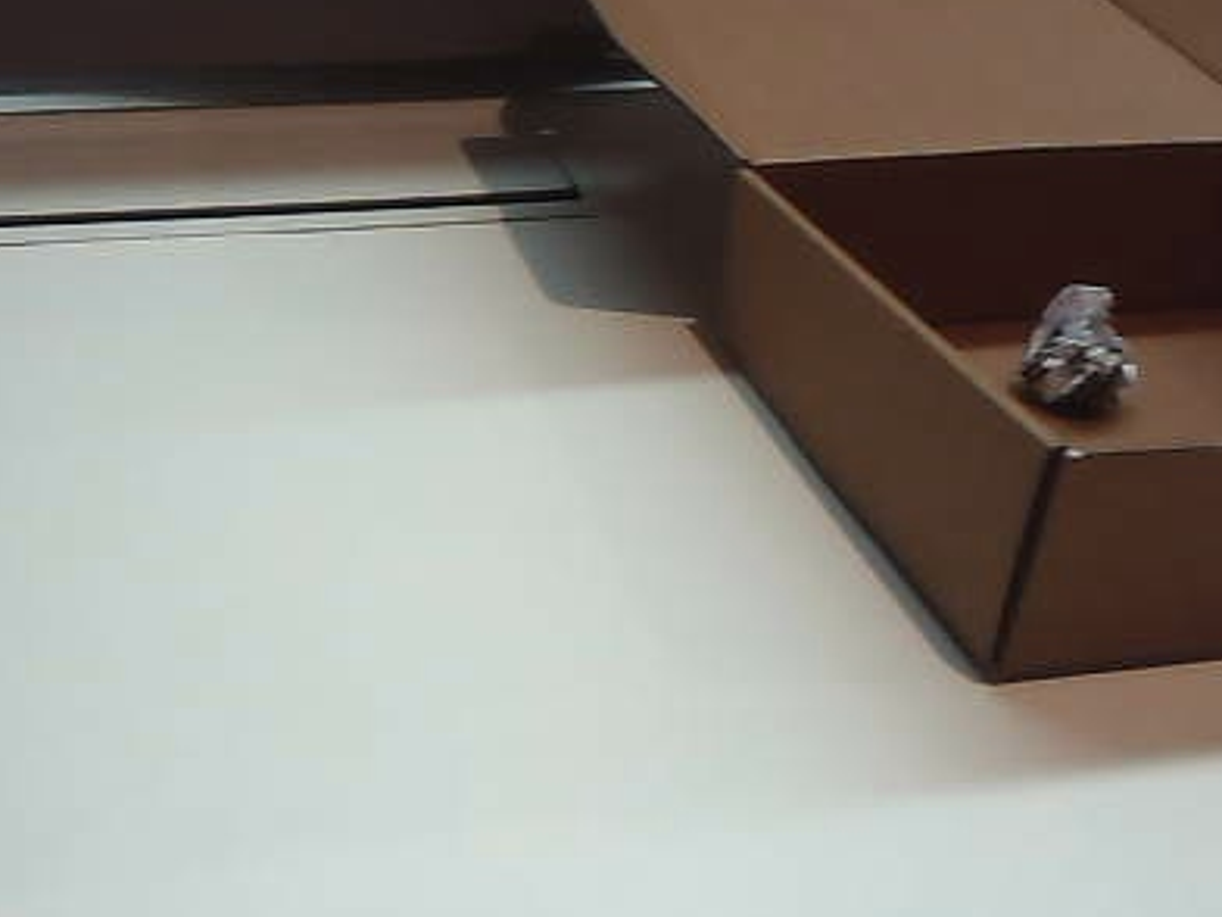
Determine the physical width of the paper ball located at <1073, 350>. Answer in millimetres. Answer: In reality, the paper ball located at <1073, 350> is 33 mm wide.
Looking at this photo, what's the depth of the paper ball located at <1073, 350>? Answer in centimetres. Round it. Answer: The paper ball located at <1073, 350> appears at a camera distance of 44 cm.
